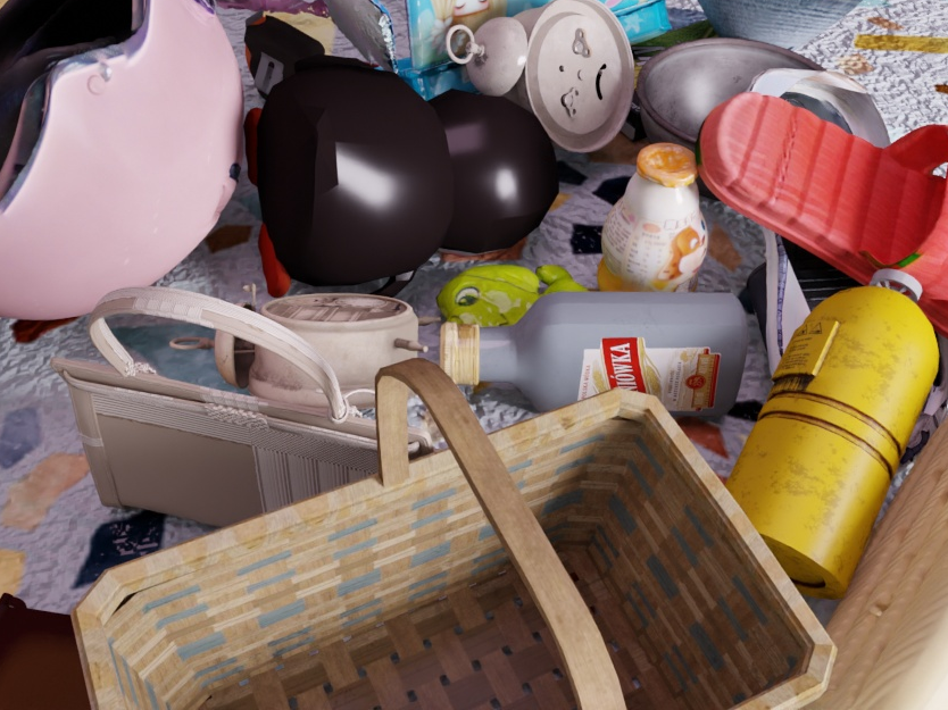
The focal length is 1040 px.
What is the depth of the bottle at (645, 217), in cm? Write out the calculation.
Edges: (652, 143), (652, 291)
True size ≈ 8.8 cm
Apparent size = 291 - 143 = 148 px
Depth = focal length * true size / apparent size = 1040 * 8.8 / 148 = 61.8 cm
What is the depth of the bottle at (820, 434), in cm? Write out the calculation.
Edges: (903, 271), (778, 561)
True size ≈ 15.6 cm
Apparent size = sqrt((903 - 778)^2 + (561 - 271)^2) = 316 px
Depth = focal length * true size / apparent size = 1040 * 15.6 / 316 = 51.3 cm
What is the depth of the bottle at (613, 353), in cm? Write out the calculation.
Edges: (440, 355), (745, 355)
True size ≈ 16.7 cm
Apparent size = 745 - 440 = 305 px
Depth = focal length * true size / apparent size = 1040 * 16.7 / 305 = 56.9 cm
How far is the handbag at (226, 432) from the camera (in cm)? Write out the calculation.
Edges: (75, 420), (374, 423)
True size ≈ 12.8 cm
Apparent size = sqrt((374 - 75)^2 + (423 - 420)^2) = 299 px
Depth = focal length * true size / apparent size = 1040 * 12.8 / 299 = 44.5 cm
